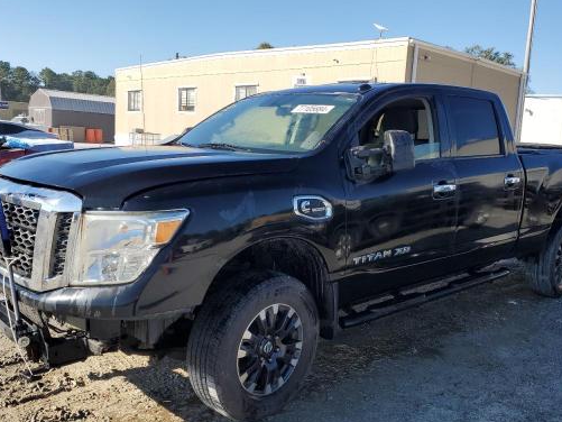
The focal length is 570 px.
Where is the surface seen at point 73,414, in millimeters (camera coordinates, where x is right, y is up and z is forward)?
(-1232, -1211, 3397)

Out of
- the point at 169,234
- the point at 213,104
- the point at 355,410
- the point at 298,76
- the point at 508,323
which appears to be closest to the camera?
the point at 169,234

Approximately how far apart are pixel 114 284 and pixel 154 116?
97.1 feet

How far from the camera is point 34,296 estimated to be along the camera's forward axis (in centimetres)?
295

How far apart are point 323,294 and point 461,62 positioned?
66.2 feet

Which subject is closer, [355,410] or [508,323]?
[355,410]

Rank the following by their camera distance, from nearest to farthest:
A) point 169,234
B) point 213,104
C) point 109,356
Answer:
point 169,234 → point 109,356 → point 213,104

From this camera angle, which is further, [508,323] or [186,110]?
[186,110]

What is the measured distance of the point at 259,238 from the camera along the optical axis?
315cm

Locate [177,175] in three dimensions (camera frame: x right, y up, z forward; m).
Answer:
(-0.53, 0.18, 2.96)

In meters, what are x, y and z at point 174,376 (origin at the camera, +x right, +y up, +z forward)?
(-0.74, -1.15, 3.95)

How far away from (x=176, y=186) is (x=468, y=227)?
267 cm

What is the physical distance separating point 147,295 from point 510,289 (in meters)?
5.05

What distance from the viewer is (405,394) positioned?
12.4 ft

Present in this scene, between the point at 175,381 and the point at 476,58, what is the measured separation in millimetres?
21537

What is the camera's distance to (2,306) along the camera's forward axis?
325 centimetres

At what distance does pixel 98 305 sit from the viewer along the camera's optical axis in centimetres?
273

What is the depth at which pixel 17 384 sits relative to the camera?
374cm

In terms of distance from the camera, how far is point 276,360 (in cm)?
338

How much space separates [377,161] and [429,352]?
1765mm

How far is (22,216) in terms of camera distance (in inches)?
122

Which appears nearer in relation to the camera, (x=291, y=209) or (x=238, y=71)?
(x=291, y=209)

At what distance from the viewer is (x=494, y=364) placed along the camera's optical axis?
4.31 metres
